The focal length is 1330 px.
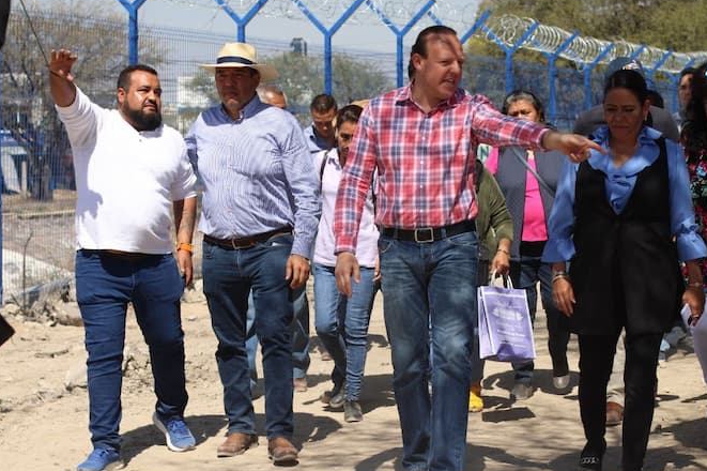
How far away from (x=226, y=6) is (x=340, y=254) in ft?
25.3

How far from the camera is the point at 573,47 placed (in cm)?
2432

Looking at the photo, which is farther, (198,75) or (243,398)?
(198,75)

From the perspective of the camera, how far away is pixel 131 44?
1189cm

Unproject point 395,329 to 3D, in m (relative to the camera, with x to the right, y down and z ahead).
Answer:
(0.19, 0.42, 5.96)

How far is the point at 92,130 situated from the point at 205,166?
0.64 meters

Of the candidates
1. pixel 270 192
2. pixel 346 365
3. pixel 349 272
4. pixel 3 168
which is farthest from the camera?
pixel 3 168

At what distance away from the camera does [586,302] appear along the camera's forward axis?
5.96 meters

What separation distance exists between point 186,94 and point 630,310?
788cm

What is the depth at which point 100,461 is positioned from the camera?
261 inches

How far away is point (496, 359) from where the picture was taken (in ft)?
22.7

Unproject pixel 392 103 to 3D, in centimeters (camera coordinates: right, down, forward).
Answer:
(17, -59, 596)

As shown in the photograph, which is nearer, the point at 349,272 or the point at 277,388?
the point at 349,272

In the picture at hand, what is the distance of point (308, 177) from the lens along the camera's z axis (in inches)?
275

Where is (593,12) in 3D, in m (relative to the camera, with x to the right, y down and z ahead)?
(8.36, -7.78, 46.45)

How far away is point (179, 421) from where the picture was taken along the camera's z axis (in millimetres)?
7241

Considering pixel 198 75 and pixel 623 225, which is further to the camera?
pixel 198 75

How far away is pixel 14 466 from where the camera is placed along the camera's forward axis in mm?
6866

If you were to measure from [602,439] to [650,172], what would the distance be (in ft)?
4.27

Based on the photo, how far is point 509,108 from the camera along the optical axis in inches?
323

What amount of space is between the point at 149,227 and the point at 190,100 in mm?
6538

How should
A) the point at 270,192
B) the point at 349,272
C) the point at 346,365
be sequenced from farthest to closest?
the point at 346,365
the point at 270,192
the point at 349,272

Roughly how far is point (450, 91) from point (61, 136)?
6712 millimetres
